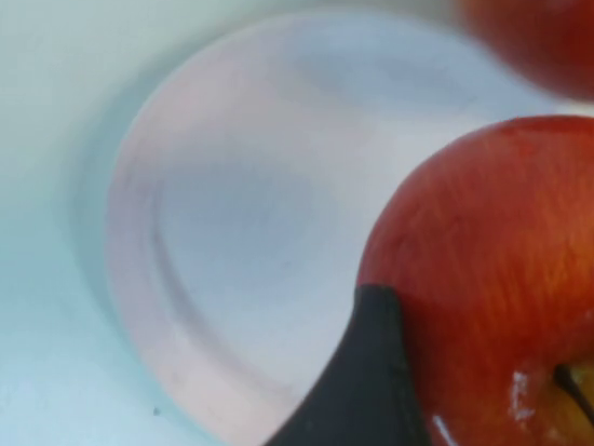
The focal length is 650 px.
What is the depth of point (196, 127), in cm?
24.6
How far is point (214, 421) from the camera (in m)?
0.267
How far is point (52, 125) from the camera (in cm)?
26.0
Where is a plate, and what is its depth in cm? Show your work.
Location: (262, 163)
Endpoints: (135, 345), (442, 26)
Apparent size = sqrt((442 - 135)^2 + (345 - 26)^2) = 443 px
Physical size ≈ 16.8 cm
Depth = focal length * physical size / apparent size = 650 * 16.8 / 443 = 24.7 cm
